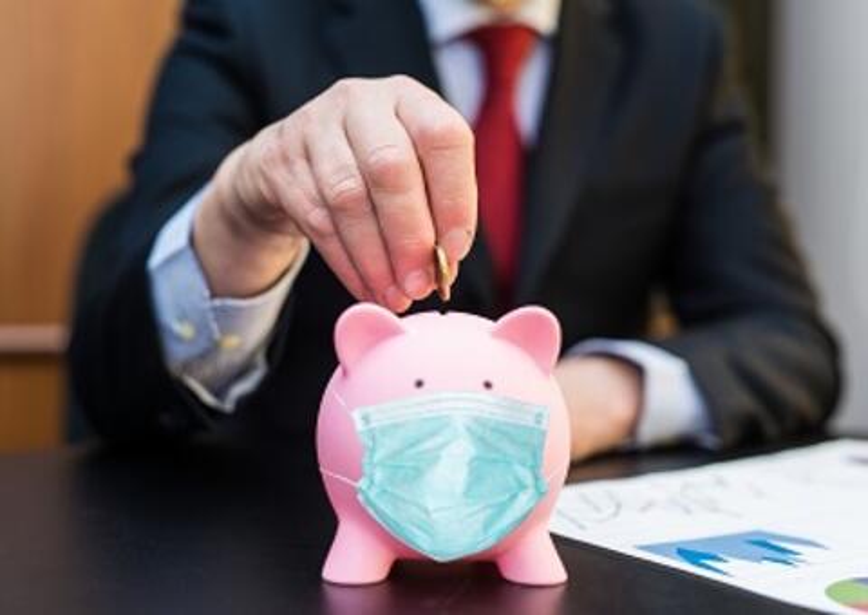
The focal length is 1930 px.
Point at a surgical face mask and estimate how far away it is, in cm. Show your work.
Position in the image: (451, 469)
Endpoints: (362, 476), (541, 462)
Size in pixels = √((541 − 362)² + (476 − 462)²) = 180 px
Physical size ≈ 6.7 cm
Distance = focal length × physical size / size in pixels = 1930 × 6.7 / 180 = 71.8 cm
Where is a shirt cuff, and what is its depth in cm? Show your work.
Position in the image: (210, 321)
Endpoints: (170, 219), (241, 397)
Size in pixels = √((241 − 170)² + (397 − 219)²) = 192 px
Physical size ≈ 10.4 cm
Distance = focal length × physical size / size in pixels = 1930 × 10.4 / 192 = 104.5 cm
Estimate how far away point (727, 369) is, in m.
1.159
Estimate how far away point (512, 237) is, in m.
1.262
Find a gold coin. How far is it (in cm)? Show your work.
Position in the image: (442, 274)
Endpoints: (438, 246), (445, 301)
Size in pixels = √((445 − 438)² + (301 − 246)²) = 55 px
Physical size ≈ 2.2 cm
Distance = focal length × physical size / size in pixels = 1930 × 2.2 / 55 = 77.2 cm
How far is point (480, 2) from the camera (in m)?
1.239
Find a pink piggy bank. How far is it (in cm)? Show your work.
Position in the image: (443, 442)
Endpoints: (436, 558), (451, 315)
Size in pixels = √((451 − 436)² + (558 − 315)²) = 243 px
Physical size ≈ 9.2 cm
Distance = focal length × physical size / size in pixels = 1930 × 9.2 / 243 = 73.1 cm
